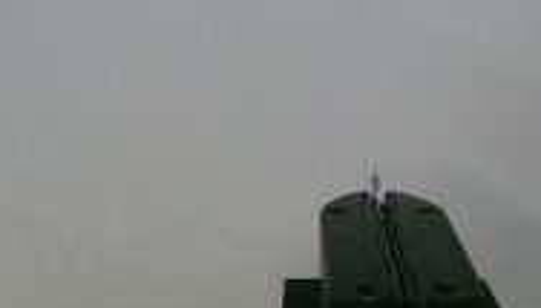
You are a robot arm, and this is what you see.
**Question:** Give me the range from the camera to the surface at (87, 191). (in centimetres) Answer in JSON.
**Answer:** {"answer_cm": 16.6}

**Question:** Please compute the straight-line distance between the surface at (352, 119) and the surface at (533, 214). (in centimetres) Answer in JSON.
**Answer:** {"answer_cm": 5.0}

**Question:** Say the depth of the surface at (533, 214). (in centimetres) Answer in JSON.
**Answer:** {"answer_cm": 12.9}

